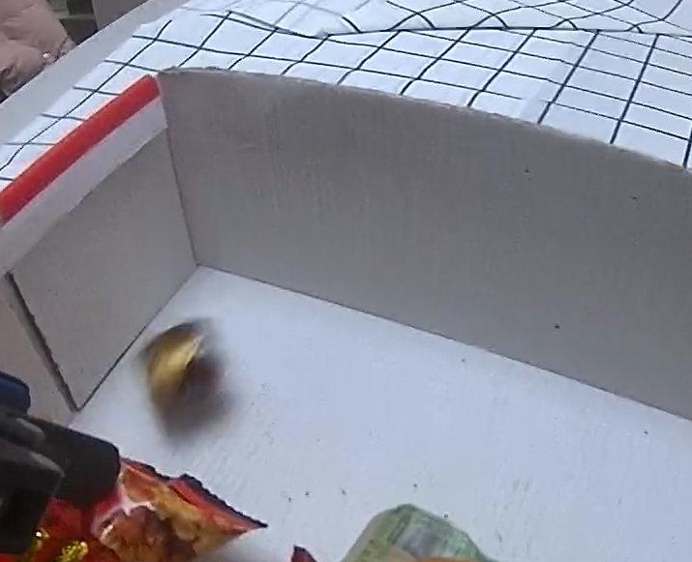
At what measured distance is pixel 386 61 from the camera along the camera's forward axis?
0.519 meters

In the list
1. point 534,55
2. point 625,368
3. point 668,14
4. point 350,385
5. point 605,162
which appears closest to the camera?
point 605,162

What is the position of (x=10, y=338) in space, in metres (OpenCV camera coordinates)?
(-0.128, 0.015, 0.253)

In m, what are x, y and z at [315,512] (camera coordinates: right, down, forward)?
(-0.012, 0.083, 0.252)

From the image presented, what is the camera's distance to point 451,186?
260 mm

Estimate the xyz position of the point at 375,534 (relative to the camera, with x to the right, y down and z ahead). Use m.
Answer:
(0.006, 0.054, 0.147)

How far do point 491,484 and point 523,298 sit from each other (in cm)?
7.2

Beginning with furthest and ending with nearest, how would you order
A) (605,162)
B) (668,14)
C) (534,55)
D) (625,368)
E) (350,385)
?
(668,14) > (534,55) > (350,385) > (625,368) > (605,162)

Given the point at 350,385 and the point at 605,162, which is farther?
the point at 350,385

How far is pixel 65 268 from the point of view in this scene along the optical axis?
272 millimetres

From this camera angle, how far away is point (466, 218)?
0.264 meters

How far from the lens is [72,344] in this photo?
0.936 feet

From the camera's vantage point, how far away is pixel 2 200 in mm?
237

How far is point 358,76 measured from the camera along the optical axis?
1.646ft

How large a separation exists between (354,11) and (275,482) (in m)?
0.429

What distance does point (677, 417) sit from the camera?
10.43 inches

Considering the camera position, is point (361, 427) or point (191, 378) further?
point (191, 378)

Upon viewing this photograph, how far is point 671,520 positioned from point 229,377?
0.616 feet

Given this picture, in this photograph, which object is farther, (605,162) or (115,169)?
(115,169)

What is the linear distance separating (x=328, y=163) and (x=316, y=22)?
0.330m

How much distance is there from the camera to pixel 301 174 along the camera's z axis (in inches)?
11.42

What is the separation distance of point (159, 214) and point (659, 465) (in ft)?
0.776

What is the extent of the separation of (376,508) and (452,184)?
4.74 inches
